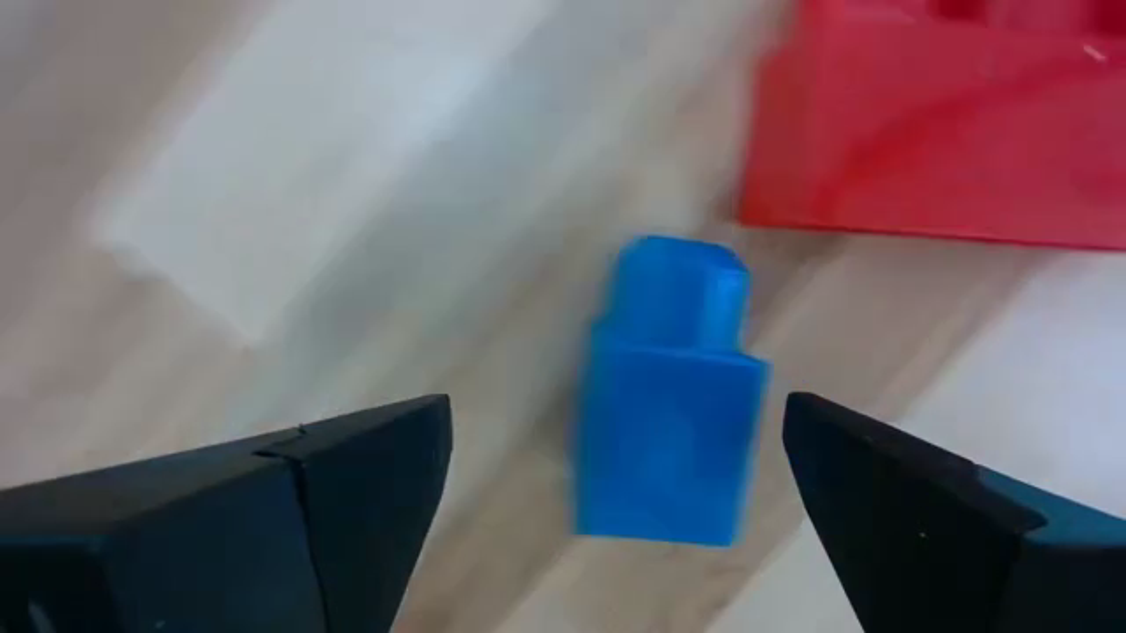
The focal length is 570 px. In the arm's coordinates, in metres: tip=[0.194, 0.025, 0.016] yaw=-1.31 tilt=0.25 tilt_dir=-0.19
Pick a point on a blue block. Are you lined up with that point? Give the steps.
Blue block: pixel (674, 387)
Going straight down, the gripper lands at: (621, 420)
Offset right in the picture ≈ 0.010 m
Offset up in the picture ≈ 0.007 m
Picture right, in the arm's axes = (cos(yaw), sin(yaw)) = (cos(-1.31), sin(-1.31)) = (0.258, -0.966)
Picture up, in the arm's axes = (-sin(yaw), cos(yaw)) = (0.966, 0.258)
Move = offset right · picture right + offset up · picture up = 0.010 · (0.258, -0.966) + 0.007 · (0.966, 0.258) = (0.009, -0.008) m
New position = tip + move = (0.194, 0.025) + (0.009, -0.008) = (0.203, 0.017) m
Length of the move = √(0.009² + (-0.008)²) = 0.012 m
Lined up (within 0.02 m)? 0.012 < 0.02, so yes
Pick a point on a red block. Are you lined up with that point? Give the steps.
Red block: pixel (940, 115)
Going straight down, the gripper lands at: (621, 420)
Offset right in the picture ≈ 0.059 m
Offset up in the picture ≈ 0.057 m
Picture right, in the arm's axes = (cos(yaw), sin(yaw)) = (cos(-1.31), sin(-1.31)) = (0.258, -0.966)
Picture up, in the arm's axes = (-sin(yaw), cos(yaw)) = (0.966, 0.258)
Move = offset right · picture right + offset up · picture up = 0.059 · (0.258, -0.966) + 0.057 · (0.966, 0.258) = (0.070, -0.042) m
New position = tip + move = (0.194, 0.025) + (0.070, -0.042) = (0.264, -0.017) m
Length of the move = √(0.070² + (-0.042)²) = 0.082 m
Lined up (within 0.02 m)? 0.082 ≥ 0.02, so no
